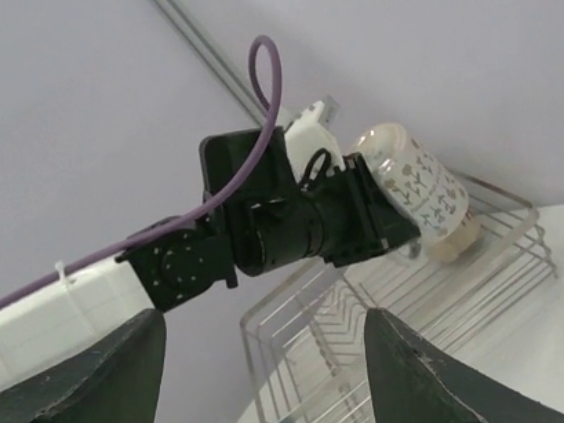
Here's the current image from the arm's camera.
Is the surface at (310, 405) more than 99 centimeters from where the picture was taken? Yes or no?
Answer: no
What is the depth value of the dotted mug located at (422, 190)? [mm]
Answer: around 547 millimeters
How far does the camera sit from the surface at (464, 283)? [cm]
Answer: around 73.3 centimeters
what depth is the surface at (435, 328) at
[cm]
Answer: around 71.0 centimeters
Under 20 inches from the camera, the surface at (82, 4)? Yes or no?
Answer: no
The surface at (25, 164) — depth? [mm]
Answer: around 808 millimeters
